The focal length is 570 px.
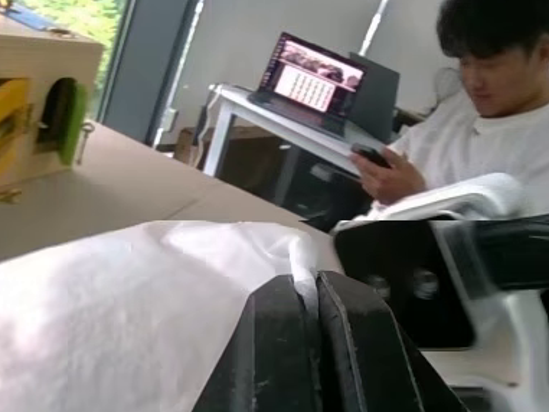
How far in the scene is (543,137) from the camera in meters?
0.967

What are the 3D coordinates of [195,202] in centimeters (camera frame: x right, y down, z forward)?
(-8.6, -0.3, 62.2)

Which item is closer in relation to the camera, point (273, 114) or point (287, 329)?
point (287, 329)

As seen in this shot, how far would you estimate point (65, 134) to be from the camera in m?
0.498

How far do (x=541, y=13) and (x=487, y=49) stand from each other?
0.099 metres

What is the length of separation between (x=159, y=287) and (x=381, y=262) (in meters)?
0.068

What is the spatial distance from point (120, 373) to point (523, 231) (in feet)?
0.311

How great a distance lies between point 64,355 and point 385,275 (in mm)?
90

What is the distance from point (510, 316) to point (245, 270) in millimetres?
67

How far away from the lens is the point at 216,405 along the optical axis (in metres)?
0.064

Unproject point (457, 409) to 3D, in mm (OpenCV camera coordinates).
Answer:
(21, 23, 63)

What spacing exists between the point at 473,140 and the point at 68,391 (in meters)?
1.040

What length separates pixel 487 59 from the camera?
3.246 ft

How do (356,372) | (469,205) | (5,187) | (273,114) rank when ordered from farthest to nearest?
(273,114) > (5,187) > (469,205) > (356,372)

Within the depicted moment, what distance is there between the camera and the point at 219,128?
1.512 m

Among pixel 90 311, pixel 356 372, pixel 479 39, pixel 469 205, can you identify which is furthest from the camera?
pixel 479 39

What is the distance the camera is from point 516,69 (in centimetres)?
98.8

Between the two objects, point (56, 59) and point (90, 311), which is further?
point (56, 59)

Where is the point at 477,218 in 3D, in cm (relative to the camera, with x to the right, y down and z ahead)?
(5.1, 0.3, 14.5)

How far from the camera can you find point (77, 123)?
0.502 m

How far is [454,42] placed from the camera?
1.007 metres

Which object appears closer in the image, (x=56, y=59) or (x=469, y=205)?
(x=469, y=205)

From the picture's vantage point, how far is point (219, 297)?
109 mm
